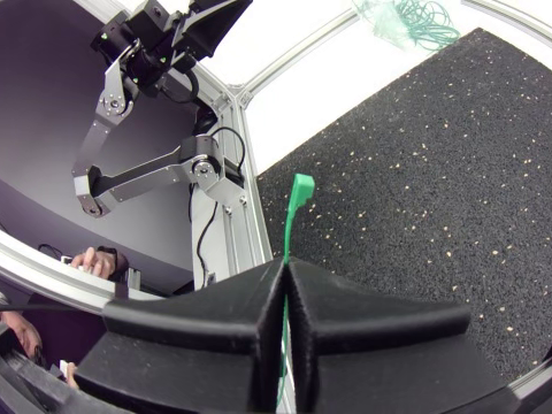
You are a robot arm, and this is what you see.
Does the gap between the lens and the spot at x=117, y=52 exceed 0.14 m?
yes
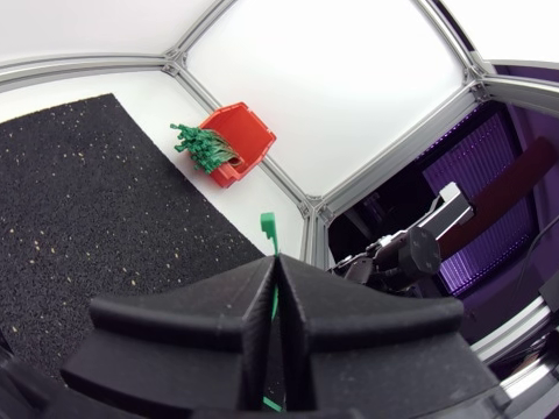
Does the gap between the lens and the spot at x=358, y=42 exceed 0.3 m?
yes
